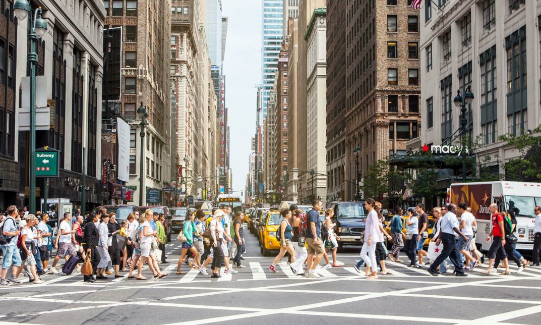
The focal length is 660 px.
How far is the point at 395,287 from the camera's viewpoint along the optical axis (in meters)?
14.6

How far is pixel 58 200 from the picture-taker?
2986cm

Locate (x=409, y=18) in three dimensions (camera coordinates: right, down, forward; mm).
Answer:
(15826, -16313, 74710)

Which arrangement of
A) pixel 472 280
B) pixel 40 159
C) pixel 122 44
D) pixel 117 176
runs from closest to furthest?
pixel 472 280, pixel 40 159, pixel 117 176, pixel 122 44

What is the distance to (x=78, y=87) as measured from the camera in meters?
50.4

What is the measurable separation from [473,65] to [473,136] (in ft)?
16.8

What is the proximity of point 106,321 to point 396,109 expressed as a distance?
6697 centimetres

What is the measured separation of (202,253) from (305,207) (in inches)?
513

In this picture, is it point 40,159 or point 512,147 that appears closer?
point 40,159

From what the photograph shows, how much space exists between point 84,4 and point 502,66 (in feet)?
102

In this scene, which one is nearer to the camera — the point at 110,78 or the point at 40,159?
the point at 40,159

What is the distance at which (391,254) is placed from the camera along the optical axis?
75.8ft

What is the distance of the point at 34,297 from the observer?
13781 millimetres

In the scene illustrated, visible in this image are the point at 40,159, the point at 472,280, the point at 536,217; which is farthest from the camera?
the point at 40,159

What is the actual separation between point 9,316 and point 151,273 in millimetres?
8958

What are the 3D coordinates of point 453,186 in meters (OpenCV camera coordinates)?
(7.93, 1.04, 28.53)

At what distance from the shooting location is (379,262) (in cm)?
1899

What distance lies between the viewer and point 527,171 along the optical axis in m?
29.4

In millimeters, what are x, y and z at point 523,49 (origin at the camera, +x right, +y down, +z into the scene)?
(15252, -6790, 39419)

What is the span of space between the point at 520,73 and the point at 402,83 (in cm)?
3471

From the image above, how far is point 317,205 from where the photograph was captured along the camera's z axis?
18.0 meters

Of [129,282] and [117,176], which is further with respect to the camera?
[117,176]

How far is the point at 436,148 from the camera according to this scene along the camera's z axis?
48283 millimetres
